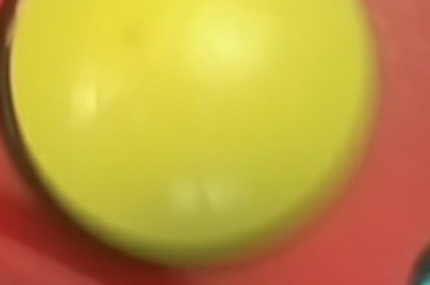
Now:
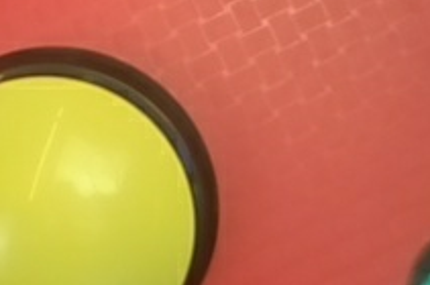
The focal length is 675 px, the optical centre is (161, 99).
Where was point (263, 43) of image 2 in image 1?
out of view
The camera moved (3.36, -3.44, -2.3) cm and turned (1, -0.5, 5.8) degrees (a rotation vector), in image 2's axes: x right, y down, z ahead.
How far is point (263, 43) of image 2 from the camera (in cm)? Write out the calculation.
In image 1: out of view, so can't triangulate
Estimated depth ≈ 19.0 cm
